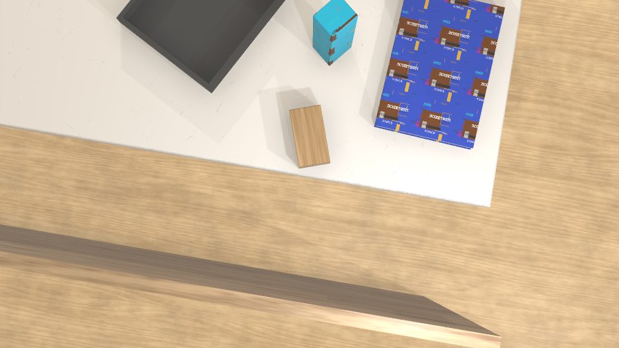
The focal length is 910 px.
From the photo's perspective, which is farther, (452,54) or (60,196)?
(60,196)

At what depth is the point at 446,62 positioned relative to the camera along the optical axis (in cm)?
135.4

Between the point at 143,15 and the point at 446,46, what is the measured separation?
0.461 meters

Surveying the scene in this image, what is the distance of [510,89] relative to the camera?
2.034m

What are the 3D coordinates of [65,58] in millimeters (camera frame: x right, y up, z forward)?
(-371, 176, 1378)

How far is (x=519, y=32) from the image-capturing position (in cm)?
204.2

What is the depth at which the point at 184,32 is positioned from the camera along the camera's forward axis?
1377mm

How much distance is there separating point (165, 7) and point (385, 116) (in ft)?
1.223

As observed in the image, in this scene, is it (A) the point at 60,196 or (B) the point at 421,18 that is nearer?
(B) the point at 421,18

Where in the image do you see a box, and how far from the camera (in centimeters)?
(334, 30), 118.0 centimeters

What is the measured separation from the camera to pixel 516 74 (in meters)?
2.036

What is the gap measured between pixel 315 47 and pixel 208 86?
17.1cm

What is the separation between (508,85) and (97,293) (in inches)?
42.12

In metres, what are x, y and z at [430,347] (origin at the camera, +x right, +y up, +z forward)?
(0.265, -0.382, 1.994)

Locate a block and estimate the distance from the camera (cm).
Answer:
(309, 136), 133.2 cm

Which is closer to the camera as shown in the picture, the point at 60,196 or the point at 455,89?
the point at 455,89

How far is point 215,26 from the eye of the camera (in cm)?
137.8

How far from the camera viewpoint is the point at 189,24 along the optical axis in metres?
1.378

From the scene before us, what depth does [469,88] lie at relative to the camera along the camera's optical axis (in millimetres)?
1351
